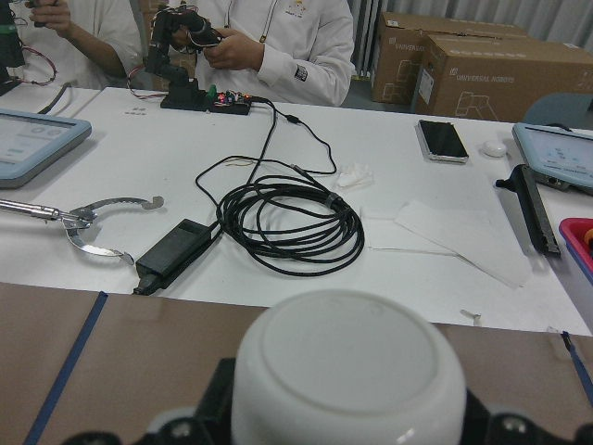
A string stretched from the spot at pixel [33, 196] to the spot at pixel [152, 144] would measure 23.5cm.
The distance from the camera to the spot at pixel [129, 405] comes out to 36.0cm.
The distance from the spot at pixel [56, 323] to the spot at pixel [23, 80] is 85.2cm.
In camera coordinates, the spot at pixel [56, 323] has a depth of 41.8cm.
